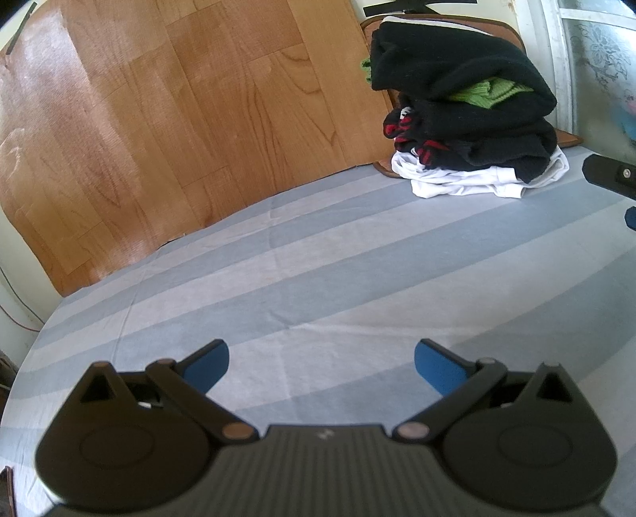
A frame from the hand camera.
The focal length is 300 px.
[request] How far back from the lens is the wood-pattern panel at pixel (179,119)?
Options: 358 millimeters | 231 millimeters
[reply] 358 millimeters
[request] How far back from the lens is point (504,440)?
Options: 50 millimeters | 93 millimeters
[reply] 50 millimeters
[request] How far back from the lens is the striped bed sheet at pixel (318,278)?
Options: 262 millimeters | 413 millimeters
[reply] 262 millimeters
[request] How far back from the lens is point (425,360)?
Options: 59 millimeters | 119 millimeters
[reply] 119 millimeters
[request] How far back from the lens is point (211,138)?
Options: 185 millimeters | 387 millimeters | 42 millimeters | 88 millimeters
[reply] 387 millimeters
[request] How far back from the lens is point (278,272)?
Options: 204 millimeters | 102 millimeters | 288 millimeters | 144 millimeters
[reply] 288 millimeters
